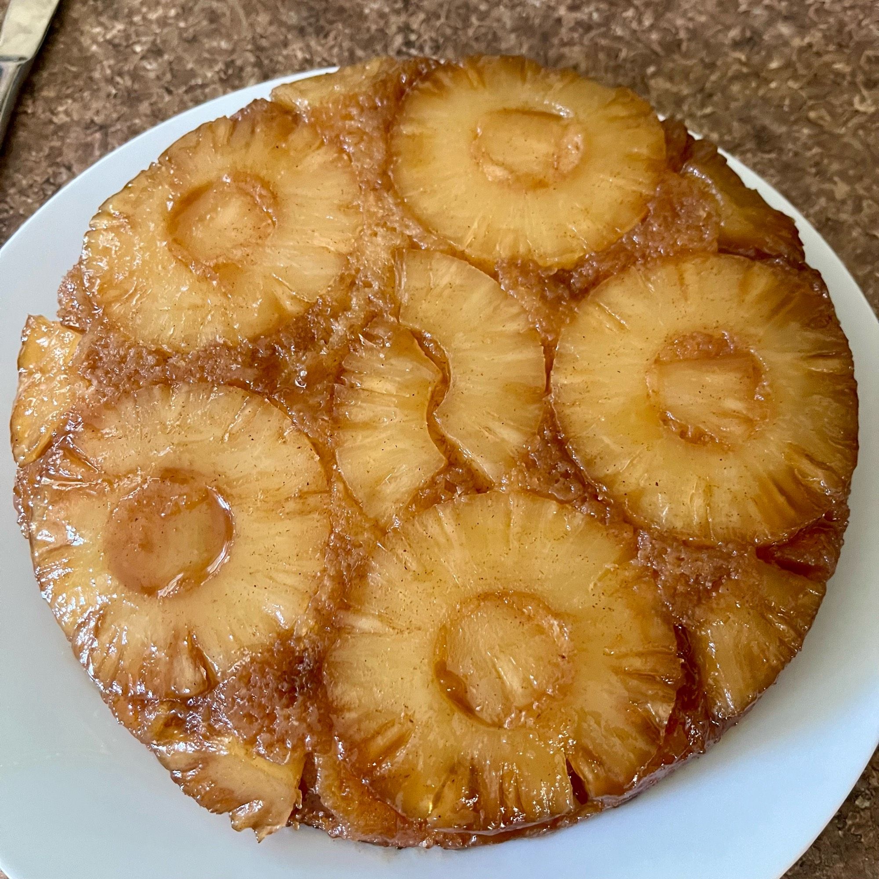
How far would I have to move to get from the pineapple slice at column 500, row 662 to the spot at column 88, row 505 in a straight line? Use centimeters. Leave out the unit.
11.1
I'd like the distance from the camera to the pineapple slice at column 500, row 662. Use centimeters. Leave out the unit.
29.3
Let me know the depth of the pineapple ring hole at column 502, row 656. Use centimeters. Leave out the unit.
29.3
What is the distance between the pineapple ring hole at column 502, row 656 and the spot at column 274, row 605, measured point to point? Use centimeters. Leave out the unit.
5.7
Give me the depth of the spot at column 12, row 720. Use centimeters. Leave out the unit.
32.4
I need to know: is the spot at column 274, row 605 over 20 centimeters from the camera?
Yes.
distance camera the spot at column 88, row 505
Use centimeters. Leave out the unit.
31.3
What depth does the camera see the spot at column 569, row 616 at? Use centimeters. Leave out the unit.
29.5
